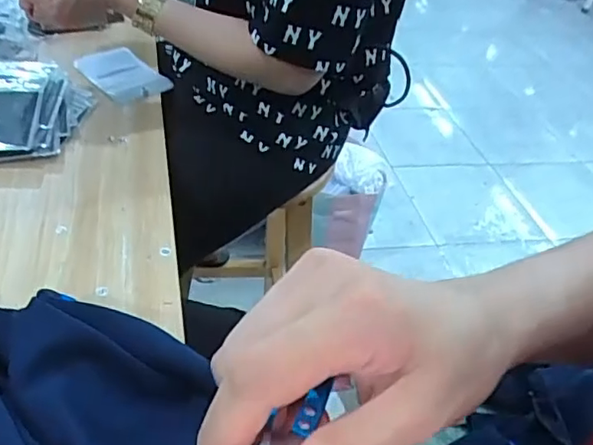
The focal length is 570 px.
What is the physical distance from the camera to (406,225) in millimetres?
1807

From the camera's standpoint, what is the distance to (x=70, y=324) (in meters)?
0.399

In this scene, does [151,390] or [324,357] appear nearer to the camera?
[324,357]

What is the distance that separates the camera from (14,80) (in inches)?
26.53

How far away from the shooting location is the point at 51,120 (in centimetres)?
65.7

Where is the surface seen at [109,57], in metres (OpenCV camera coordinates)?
(-0.277, -0.244, 0.809)

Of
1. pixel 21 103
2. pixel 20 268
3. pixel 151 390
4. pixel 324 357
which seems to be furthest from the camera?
pixel 21 103

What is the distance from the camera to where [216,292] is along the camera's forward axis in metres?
1.423

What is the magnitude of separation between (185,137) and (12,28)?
1.032 feet

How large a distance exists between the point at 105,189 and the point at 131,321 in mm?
236

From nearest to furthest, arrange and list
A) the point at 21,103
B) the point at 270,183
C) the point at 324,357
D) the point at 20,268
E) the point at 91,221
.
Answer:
the point at 324,357 → the point at 20,268 → the point at 91,221 → the point at 21,103 → the point at 270,183

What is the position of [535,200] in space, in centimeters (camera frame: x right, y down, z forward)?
(84.2, -8.1, 209.1)

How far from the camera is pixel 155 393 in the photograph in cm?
41.5

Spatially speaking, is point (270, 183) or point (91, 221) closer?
point (91, 221)

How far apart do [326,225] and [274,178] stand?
2.670ft

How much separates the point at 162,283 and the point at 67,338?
5.54 inches

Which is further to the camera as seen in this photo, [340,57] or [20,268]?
[340,57]

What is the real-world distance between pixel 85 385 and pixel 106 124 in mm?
403

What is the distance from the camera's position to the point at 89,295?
19.84 inches

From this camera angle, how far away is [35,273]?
51.0cm

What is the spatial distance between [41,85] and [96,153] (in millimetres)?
117

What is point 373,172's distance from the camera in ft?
5.107

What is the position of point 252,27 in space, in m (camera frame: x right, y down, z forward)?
(-0.047, -0.207, 0.587)
